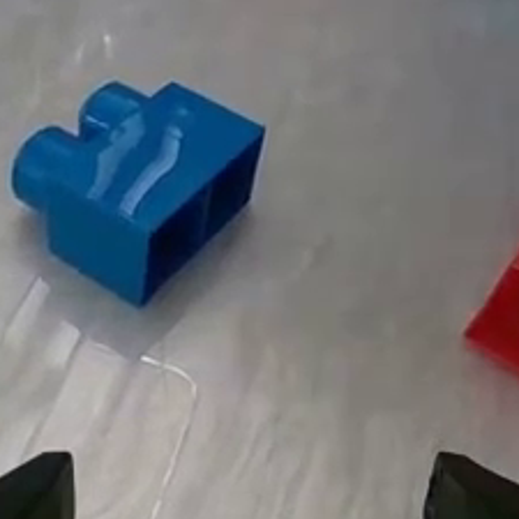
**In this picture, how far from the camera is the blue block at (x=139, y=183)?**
It's roughly 0.211 meters from the lens.

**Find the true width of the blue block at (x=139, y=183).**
I'd put it at 0.068 meters.

